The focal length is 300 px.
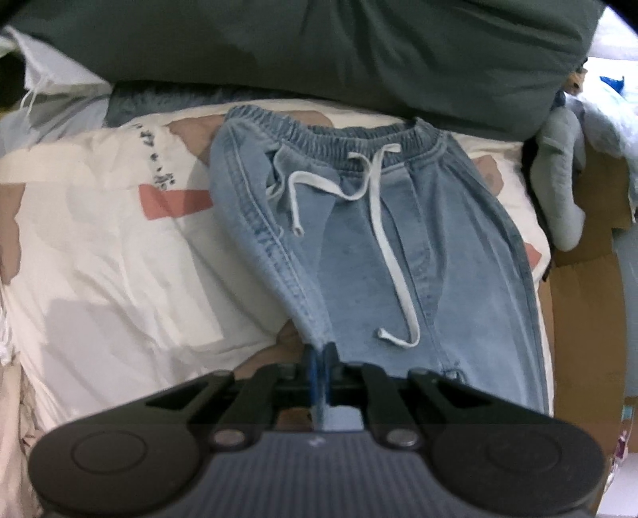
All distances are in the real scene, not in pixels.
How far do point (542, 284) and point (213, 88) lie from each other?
741 millimetres

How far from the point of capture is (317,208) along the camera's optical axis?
28.5cm

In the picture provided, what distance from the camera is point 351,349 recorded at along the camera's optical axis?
276mm

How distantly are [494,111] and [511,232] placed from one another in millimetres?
191

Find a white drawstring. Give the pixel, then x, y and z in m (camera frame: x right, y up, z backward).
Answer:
(378,224), at (0.066, 0.055, -0.307)

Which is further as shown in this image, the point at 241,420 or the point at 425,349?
the point at 425,349

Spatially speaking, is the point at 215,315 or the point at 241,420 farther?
the point at 215,315

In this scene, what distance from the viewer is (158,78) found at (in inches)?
9.22

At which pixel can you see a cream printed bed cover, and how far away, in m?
(120, 259), 0.205 m

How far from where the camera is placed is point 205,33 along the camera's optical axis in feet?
0.63

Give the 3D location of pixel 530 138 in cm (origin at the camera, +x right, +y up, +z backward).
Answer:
(39.5, 25.5, -39.7)

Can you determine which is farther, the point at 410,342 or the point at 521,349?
the point at 521,349

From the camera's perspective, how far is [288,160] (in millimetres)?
255

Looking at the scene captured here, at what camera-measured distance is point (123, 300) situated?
198mm

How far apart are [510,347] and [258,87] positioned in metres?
0.52

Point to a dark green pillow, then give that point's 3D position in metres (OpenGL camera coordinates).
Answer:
(319, 51), at (0.004, 0.240, -0.252)

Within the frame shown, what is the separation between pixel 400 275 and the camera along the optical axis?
29.6cm

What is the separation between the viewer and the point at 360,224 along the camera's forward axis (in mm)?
298

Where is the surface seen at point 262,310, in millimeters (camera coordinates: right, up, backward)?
(-45, -29, -253)

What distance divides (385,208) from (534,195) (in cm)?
36.8
